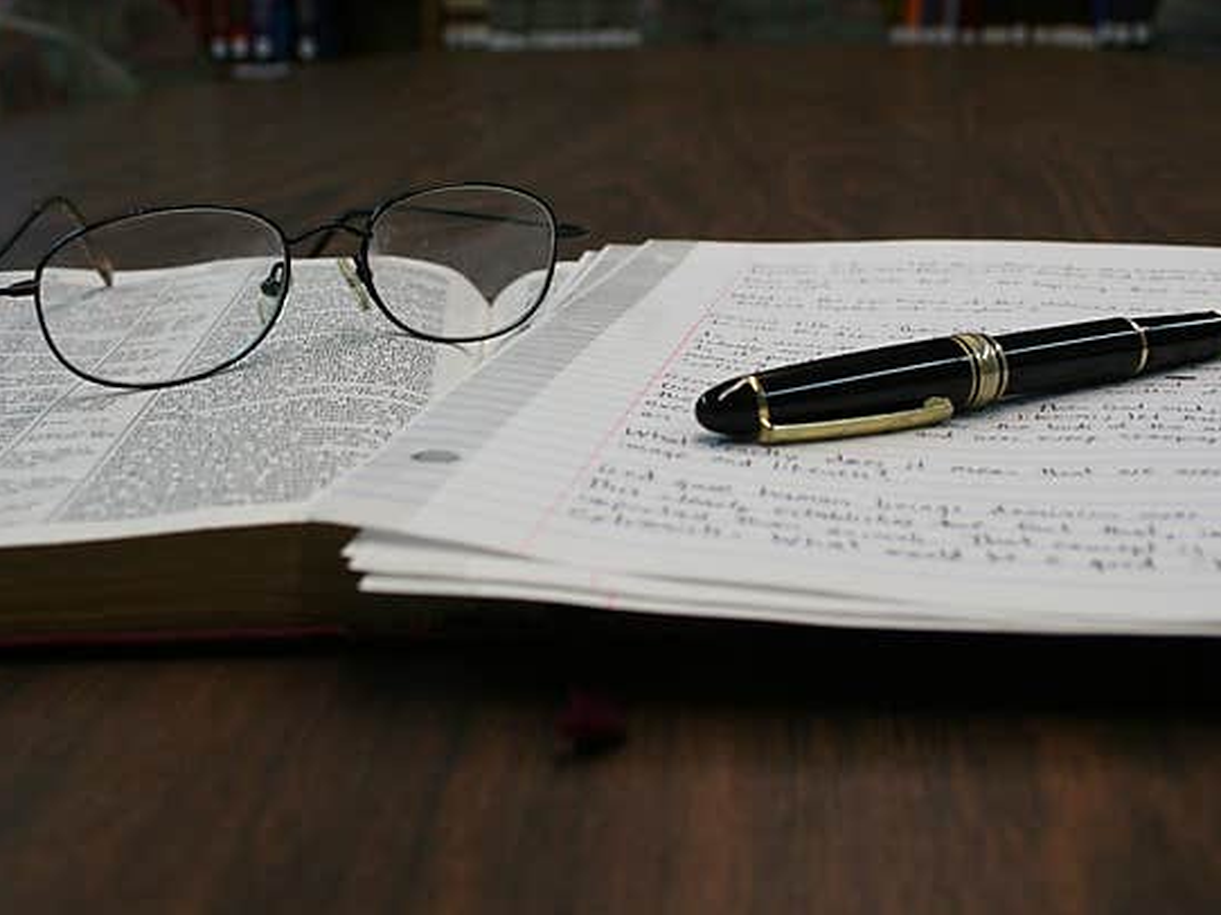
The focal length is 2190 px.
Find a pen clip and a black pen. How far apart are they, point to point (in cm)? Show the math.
Pen clip: at (852, 424), depth: about 40.7 cm
Black pen: at (956, 375), depth: about 41.6 cm
Gap in the image plane: about 2.3 cm
Depth gap = 41.6 - 40.7 = 0.9 cm
Total distance = sqrt(gap in the image plane^2 + depth gap^2) = sqrt(2.3^2 + 0.9^2) = 2.5 cm
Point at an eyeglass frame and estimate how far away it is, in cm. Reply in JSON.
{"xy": [289, 264], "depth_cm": 51.3}
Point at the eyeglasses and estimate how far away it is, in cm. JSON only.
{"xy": [246, 278], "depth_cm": 52.6}
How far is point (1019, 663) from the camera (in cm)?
35.9
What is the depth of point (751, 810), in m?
0.330
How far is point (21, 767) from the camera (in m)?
0.345
